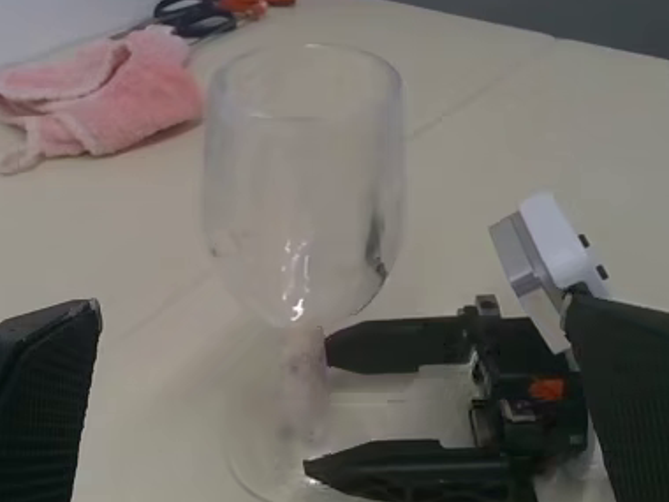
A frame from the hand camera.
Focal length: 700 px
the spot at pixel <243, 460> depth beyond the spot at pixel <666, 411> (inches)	8.1
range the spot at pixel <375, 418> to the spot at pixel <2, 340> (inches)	9.7
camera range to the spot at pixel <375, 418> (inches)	12.0
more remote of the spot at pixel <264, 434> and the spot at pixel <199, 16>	spot at pixel <199, 16>
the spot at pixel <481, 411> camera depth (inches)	10.8
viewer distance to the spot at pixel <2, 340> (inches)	2.9
